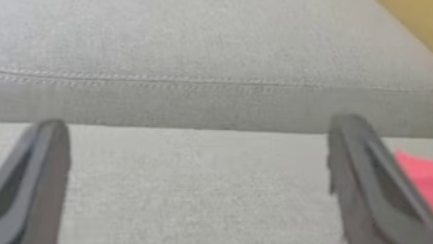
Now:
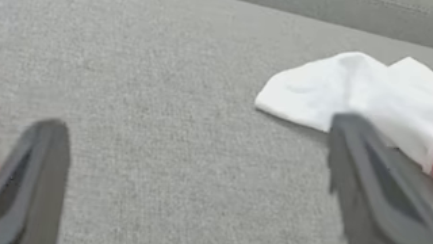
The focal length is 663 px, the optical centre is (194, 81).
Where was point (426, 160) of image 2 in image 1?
out of view
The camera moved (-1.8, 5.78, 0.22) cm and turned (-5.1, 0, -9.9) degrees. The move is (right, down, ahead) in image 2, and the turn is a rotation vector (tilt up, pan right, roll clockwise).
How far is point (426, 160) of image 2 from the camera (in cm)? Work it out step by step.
Same point in image 1: out of view, so can't triangulate
Depth ~ 30.7 cm
